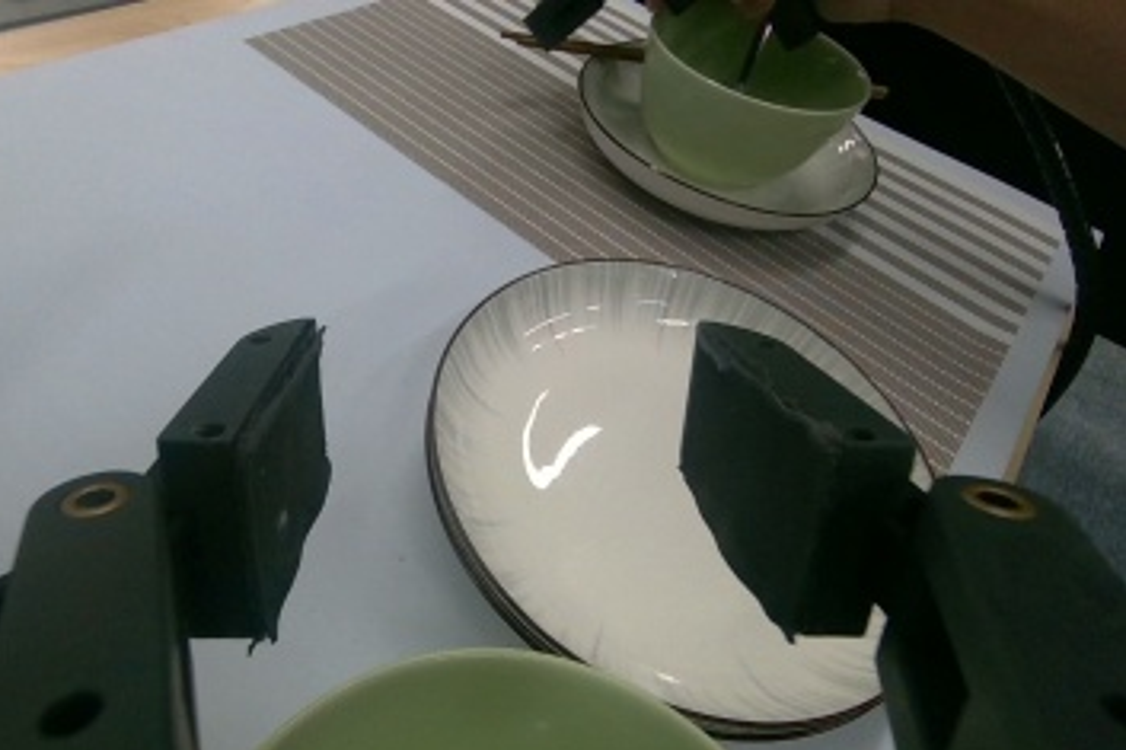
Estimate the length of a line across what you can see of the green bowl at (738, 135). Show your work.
Physical span ≈ 10.1 cm
Edge pixels: (646, 67), (832, 135)
Span in pixels = √((832 − 646)² + (135 − 67)²) = 198 px
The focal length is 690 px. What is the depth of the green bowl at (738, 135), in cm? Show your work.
Depth = focal length × physical span ÷ span in pixels = 690 × 10.1 ÷ 198 = 35.2 cm
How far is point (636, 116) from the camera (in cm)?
42.5
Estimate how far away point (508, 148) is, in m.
0.401
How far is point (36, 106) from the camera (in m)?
0.358
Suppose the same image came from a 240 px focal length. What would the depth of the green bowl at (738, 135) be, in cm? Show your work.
Depth = focal length × physical span ÷ span in pixels = 240 × 10.1 ÷ 198 = 12.2 cm
